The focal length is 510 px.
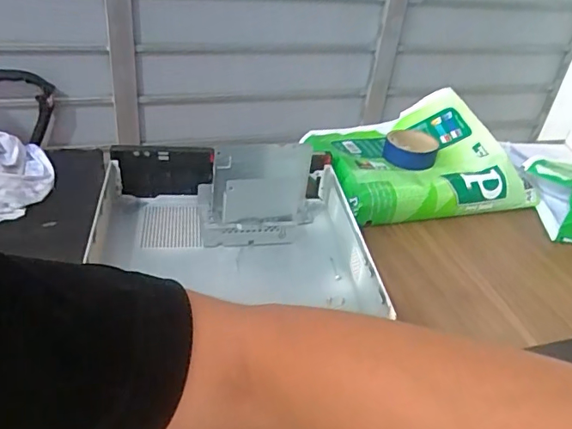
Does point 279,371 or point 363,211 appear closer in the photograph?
point 279,371

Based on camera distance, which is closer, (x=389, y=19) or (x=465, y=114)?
(x=465, y=114)

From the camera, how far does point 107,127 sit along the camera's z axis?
1.285 metres

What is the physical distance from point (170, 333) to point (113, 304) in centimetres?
2.9

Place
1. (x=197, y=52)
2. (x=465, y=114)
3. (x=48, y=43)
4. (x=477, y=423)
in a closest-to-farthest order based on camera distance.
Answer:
(x=477, y=423), (x=465, y=114), (x=48, y=43), (x=197, y=52)

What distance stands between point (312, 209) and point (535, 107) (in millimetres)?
1455

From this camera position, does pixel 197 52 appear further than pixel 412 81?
No

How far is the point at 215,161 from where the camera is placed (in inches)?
27.80

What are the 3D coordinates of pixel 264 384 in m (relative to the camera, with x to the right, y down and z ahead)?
(-0.009, 0.076, 0.226)

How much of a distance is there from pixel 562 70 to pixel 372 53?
2.644 feet

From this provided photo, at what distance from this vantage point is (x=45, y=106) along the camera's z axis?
114.4 cm

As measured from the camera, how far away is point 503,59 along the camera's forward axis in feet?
5.736

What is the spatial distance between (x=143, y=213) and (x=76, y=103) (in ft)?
1.954

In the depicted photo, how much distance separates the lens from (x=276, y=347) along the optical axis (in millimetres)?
225

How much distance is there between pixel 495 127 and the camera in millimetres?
1878

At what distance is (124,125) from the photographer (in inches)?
53.21

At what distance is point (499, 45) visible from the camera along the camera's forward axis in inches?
67.67

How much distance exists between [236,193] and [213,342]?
0.431 m

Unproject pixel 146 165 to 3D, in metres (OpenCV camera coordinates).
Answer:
(-0.198, -0.070, 0.722)

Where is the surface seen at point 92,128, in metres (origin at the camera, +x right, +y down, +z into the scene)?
(-0.489, -0.217, 1.282)

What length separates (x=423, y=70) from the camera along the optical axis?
64.61 inches

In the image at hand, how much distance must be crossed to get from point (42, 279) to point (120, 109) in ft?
3.802

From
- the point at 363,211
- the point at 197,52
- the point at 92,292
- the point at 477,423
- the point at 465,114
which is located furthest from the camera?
the point at 197,52
